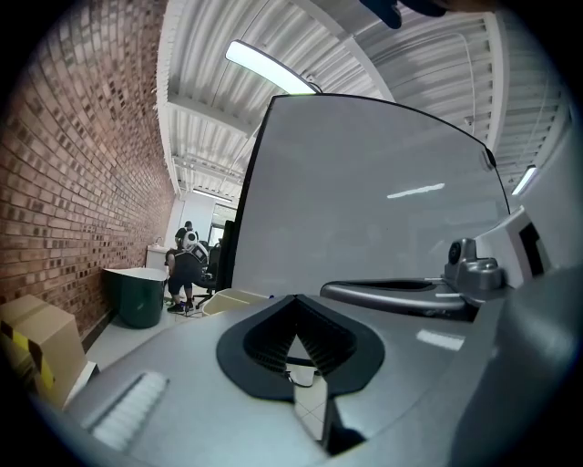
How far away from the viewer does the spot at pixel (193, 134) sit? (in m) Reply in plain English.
The distance between the lens and the spot at pixel (193, 134) is 1.910 m.
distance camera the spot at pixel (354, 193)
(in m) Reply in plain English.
In camera coordinates, the spot at pixel (354, 193) has a depth of 0.311 m.
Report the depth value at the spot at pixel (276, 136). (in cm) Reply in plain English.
The z-distance from the camera to the spot at pixel (276, 136) is 38.9 cm.
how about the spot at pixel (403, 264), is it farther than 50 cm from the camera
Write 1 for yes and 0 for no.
0
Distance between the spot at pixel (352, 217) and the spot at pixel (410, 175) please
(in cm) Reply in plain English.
The spot at pixel (352, 217) and the spot at pixel (410, 175) sit about 22.8 cm from each other.
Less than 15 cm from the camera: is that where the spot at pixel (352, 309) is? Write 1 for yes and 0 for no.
1
